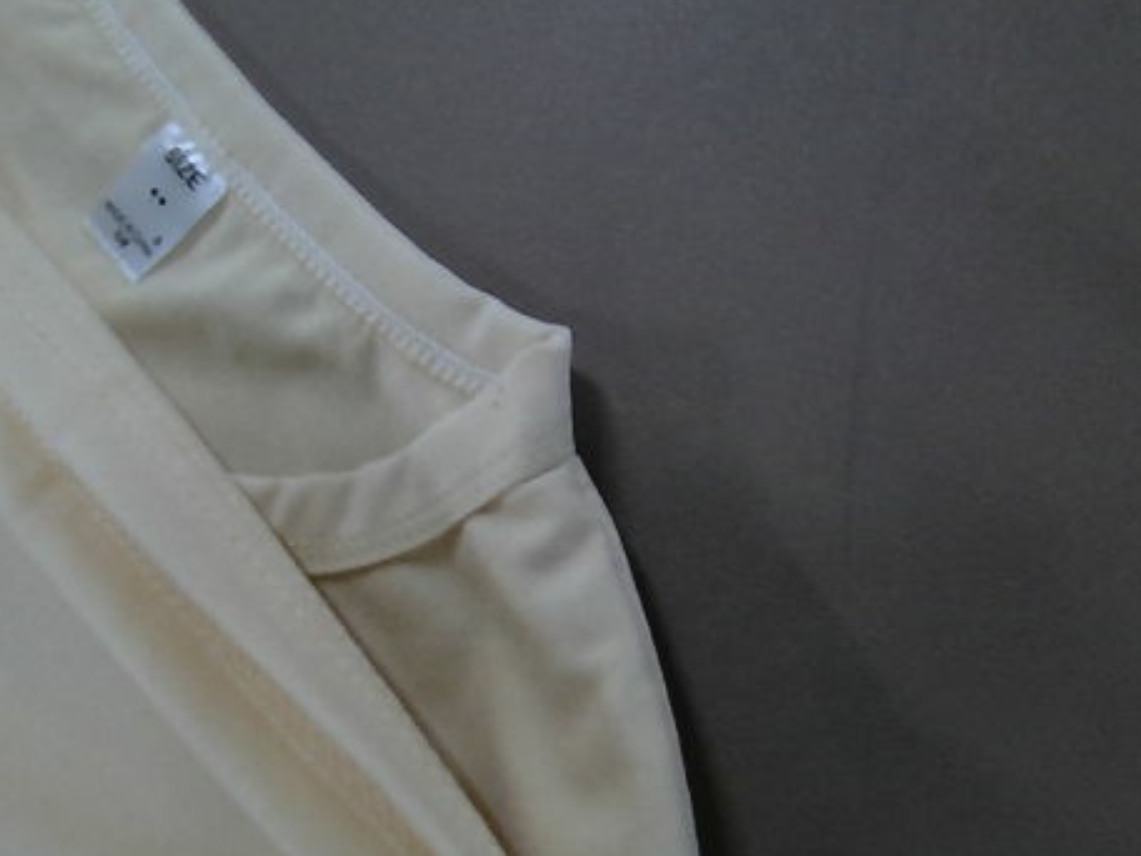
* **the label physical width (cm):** 3
